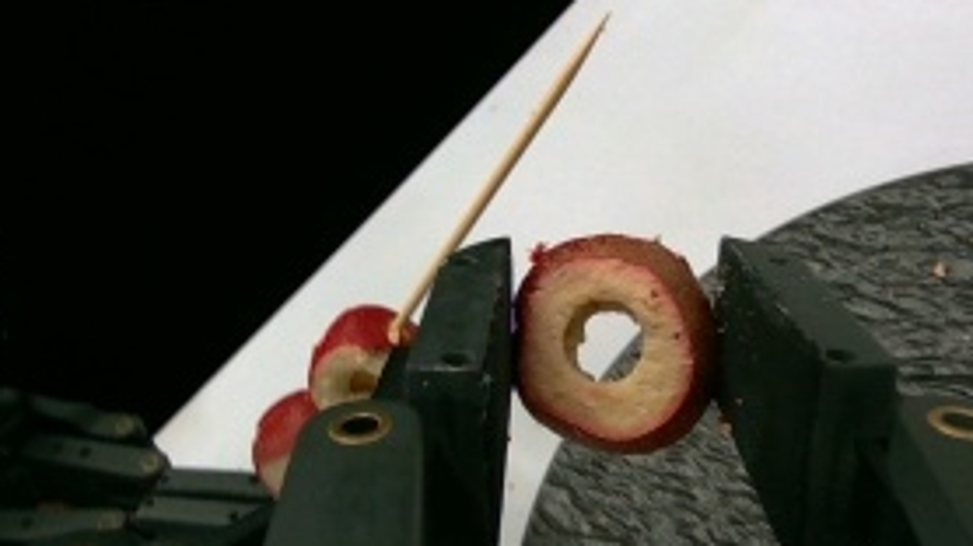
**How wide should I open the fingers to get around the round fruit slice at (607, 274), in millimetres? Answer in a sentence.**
For the round fruit slice at (607, 274), the width is 23mm.

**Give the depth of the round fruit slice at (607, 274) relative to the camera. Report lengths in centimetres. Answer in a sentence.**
From the lens, the round fruit slice at (607, 274) is about 8.6cm away.

